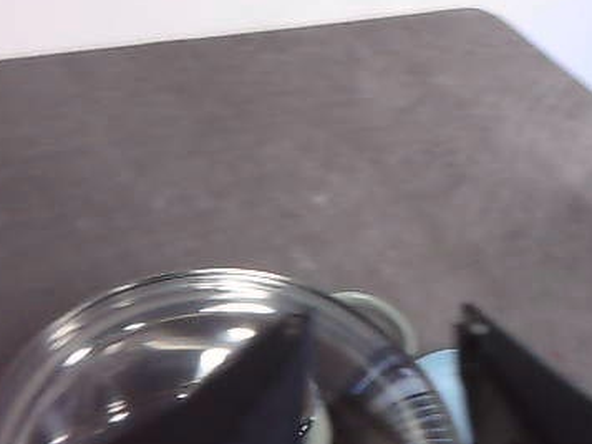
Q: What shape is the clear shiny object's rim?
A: Round
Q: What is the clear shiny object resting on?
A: The clear shiny object is on a dark grey-brown surface.
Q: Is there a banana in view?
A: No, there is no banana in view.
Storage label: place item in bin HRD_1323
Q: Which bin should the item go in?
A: Bin HRD_1323
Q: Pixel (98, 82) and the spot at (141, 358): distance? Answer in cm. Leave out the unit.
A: 45.5
